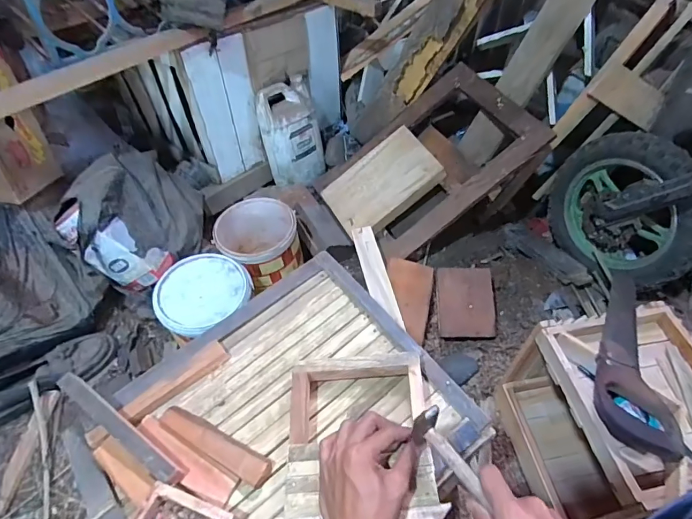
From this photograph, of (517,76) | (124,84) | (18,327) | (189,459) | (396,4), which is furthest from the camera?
(396,4)

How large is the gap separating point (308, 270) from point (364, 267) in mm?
356

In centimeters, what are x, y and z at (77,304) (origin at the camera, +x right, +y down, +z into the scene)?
(-60.5, 10.1, 100.0)

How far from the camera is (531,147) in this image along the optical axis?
3.260ft

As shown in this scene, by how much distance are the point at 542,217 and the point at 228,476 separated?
1.166m

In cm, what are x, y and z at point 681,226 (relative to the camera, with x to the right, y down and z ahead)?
(70.7, -7.1, 85.9)

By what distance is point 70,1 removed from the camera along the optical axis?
1.061 metres

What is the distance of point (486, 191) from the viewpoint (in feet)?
3.400

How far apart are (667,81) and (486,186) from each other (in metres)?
0.475

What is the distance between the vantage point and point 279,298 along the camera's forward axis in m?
0.632

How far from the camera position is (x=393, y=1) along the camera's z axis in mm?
1614

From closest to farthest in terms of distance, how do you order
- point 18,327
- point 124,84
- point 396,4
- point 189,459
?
point 189,459, point 18,327, point 124,84, point 396,4

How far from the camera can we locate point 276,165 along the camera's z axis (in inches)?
50.44

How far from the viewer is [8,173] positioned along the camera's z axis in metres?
0.921

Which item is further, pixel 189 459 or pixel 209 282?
pixel 209 282

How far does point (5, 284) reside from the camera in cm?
99.8

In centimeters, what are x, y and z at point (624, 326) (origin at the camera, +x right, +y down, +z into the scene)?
(44.9, 10.7, 66.1)

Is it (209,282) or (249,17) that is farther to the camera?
(249,17)

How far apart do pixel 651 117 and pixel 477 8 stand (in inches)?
20.36

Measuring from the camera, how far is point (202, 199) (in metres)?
1.211

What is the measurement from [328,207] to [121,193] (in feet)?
1.637

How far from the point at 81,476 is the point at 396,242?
79.9 cm

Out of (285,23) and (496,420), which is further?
(285,23)
